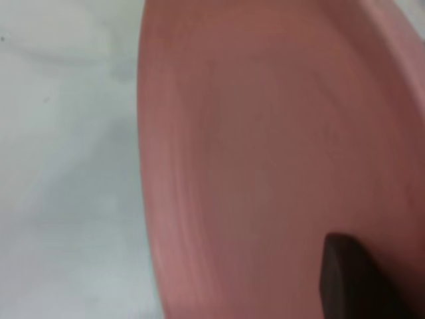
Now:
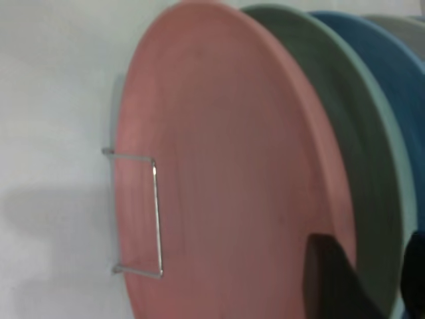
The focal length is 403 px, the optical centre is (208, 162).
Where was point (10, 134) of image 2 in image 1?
[140, 233]
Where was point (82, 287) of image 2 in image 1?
out of view
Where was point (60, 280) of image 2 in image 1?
out of view
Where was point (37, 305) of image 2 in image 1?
out of view
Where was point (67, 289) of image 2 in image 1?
out of view
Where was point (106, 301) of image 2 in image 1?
out of view
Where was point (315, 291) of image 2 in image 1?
on the gripper
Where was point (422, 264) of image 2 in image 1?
on the gripper
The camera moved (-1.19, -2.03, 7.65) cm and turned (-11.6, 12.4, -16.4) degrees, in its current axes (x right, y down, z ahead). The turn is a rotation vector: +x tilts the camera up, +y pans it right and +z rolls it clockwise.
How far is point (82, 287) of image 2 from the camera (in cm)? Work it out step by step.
In image 1: out of view, so can't triangulate
Estimated depth ~ 28.4 cm
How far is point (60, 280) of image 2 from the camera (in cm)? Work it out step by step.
In image 1: out of view, so can't triangulate
Estimated depth ~ 27.9 cm
